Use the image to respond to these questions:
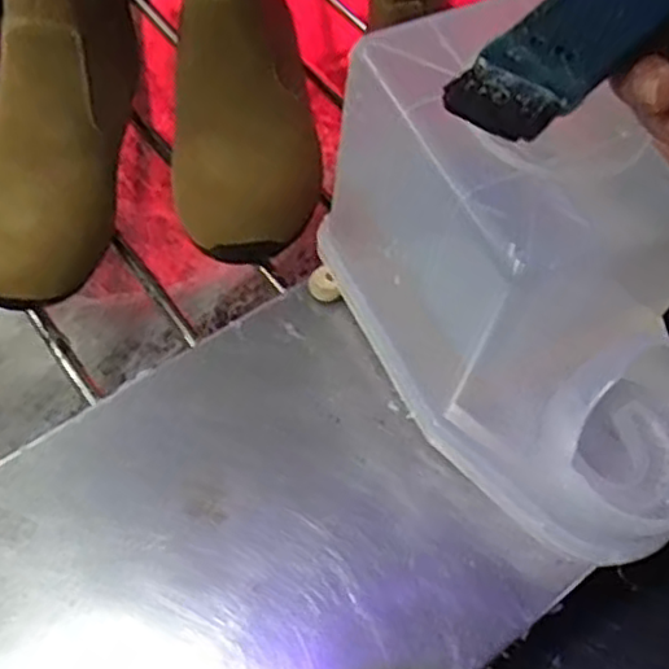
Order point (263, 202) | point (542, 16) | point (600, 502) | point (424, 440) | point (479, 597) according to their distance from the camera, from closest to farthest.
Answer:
point (542, 16)
point (600, 502)
point (479, 597)
point (424, 440)
point (263, 202)

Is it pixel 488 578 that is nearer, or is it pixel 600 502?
pixel 600 502

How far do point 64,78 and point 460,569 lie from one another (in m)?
0.380

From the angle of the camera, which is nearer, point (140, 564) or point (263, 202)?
point (140, 564)

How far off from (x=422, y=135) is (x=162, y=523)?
9.31 inches

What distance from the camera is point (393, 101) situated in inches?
13.96

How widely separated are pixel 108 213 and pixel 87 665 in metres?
0.275

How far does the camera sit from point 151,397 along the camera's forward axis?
1.501ft

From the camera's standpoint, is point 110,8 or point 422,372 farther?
point 110,8

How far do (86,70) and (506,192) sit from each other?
1.030 ft

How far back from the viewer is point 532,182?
0.330 metres

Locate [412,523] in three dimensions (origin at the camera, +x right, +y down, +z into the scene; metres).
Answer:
(0.042, 0.102, 0.425)

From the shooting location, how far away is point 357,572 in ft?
1.351

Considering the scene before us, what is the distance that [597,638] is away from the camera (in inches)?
18.76

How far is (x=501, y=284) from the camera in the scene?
1.063ft

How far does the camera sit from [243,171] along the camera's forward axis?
1.683 feet

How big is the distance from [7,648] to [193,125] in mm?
320

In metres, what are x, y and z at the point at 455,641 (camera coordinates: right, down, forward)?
(0.061, 0.155, 0.396)

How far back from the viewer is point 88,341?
0.604m

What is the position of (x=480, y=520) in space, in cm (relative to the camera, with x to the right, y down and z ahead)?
(7.9, 10.1, 42.7)

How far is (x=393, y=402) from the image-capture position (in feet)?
1.509

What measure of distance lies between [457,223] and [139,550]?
232 millimetres

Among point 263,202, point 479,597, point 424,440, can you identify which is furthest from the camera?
point 263,202
